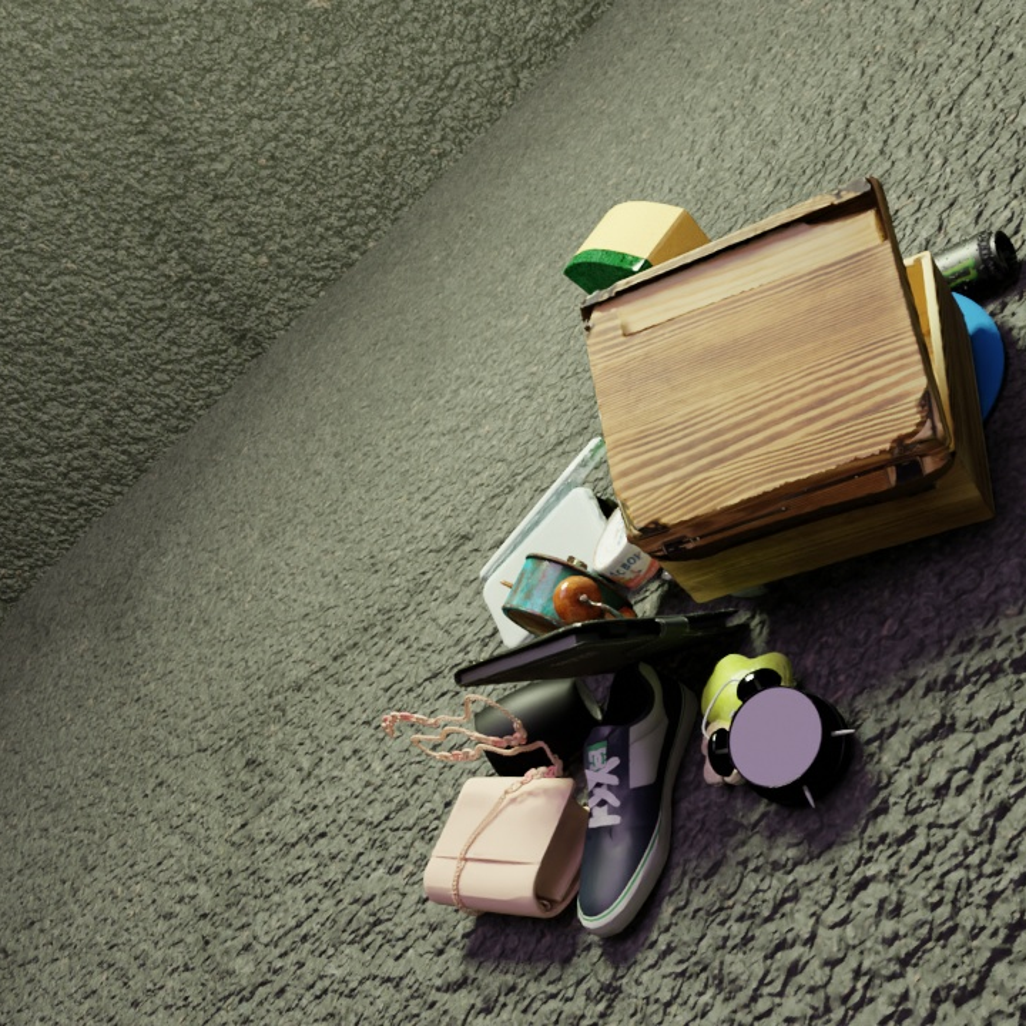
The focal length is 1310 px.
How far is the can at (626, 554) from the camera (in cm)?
126.1
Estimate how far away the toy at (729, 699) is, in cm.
106.5
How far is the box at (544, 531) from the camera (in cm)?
141.8
